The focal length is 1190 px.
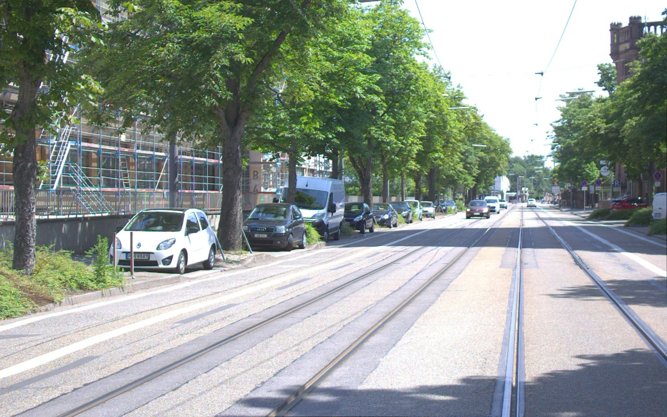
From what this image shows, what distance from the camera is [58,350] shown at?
41.1 ft

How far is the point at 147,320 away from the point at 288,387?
6017 mm

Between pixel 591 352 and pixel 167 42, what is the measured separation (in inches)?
744

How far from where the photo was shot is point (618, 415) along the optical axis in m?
8.43

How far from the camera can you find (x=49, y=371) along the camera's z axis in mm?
11066

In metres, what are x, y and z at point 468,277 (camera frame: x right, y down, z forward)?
(2.65, 1.41, 23.05)

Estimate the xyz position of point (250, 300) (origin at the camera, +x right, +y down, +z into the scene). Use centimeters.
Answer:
(-124, 147, 1824)

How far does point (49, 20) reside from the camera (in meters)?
18.5

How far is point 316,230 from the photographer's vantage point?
42.0m

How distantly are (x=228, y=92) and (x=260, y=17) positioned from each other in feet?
7.72

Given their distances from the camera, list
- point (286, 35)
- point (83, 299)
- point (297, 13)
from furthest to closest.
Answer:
point (286, 35), point (297, 13), point (83, 299)

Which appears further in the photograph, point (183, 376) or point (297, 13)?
point (297, 13)

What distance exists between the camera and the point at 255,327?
47.2 feet

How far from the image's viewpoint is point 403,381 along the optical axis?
32.6ft

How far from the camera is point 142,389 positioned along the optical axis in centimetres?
982

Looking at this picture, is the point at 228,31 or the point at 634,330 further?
the point at 228,31

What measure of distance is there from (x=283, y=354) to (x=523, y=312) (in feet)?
17.7

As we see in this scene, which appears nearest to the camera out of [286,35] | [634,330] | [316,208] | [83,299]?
[634,330]

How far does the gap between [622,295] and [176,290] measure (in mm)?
7919

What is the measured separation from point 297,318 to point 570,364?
5.11m

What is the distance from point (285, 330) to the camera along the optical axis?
13.9m

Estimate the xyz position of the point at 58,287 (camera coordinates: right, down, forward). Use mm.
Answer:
(-4338, 1314, 18935)

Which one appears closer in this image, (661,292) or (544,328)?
(544,328)
